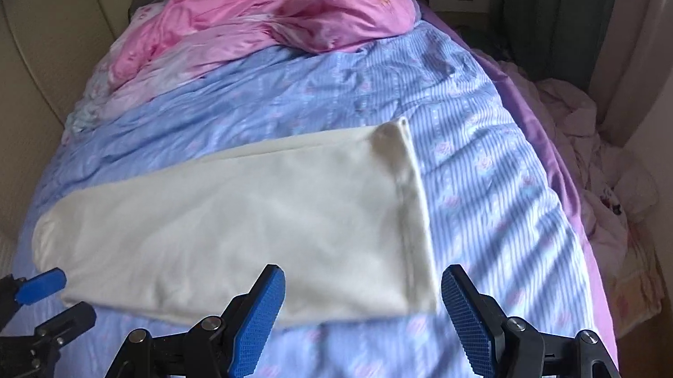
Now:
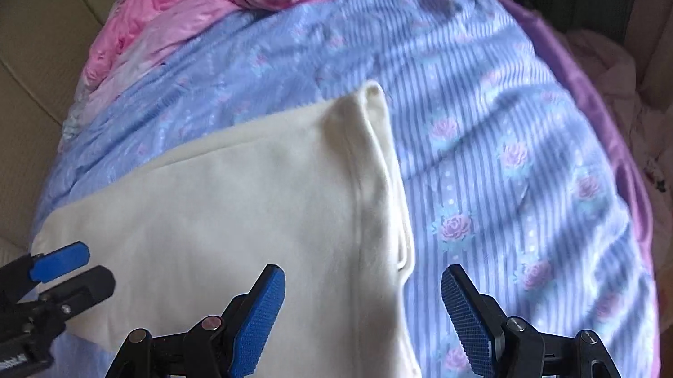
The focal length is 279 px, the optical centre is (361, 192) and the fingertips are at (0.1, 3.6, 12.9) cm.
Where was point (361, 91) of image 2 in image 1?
[399, 121]
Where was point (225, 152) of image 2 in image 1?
[294, 152]
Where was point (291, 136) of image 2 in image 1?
[350, 145]
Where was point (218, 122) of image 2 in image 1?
[274, 132]
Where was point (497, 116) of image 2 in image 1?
[475, 142]
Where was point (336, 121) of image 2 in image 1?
[382, 138]
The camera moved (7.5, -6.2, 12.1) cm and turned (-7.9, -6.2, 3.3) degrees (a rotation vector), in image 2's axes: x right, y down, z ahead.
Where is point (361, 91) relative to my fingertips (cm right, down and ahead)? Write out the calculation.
Same point in image 1: (399, 121)
Lens distortion: small
Corrected for the turn = (399, 121) rotated by (7.9, 6.2, -3.3) degrees = (427, 73)
Parallax in x = 427 - 361 = 66 px
Pixels from centre = 427 - 361 = 66 px
Depth = (focal length × move right - pixels from centre × move ahead) / parallax = (279 × 7.5 - 66 × 12.1) / 66 = (2092.5 - 798.6) / 66 = 1293.9 / 66 = 19.6 cm
Right of the camera ≈ 0.0 cm
Down from the camera ≈ -7.4 cm
From the fingertips = (right, down, depth) - fingertips = (0.0, -7.4, 19.6) - (0.1, 3.6, 12.9) = (-0.1, -11.0, 6.7) cm
Would the fingertips close on that exact spot? no
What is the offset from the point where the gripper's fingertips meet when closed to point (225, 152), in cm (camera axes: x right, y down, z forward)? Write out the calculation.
Same point in image 1: (294, 152)
Lens distortion: too large to triangulate
Estimated depth ≈ 24.5 cm
Right of the camera ≈ -13.1 cm
Down from the camera ≈ -3.8 cm
From the fingertips = (right, down, depth) - fingertips = (-13.1, -3.8, 24.5) - (0.1, 3.6, 12.9) = (-13.2, -7.4, 11.6) cm
Would the fingertips close on that exact spot? no
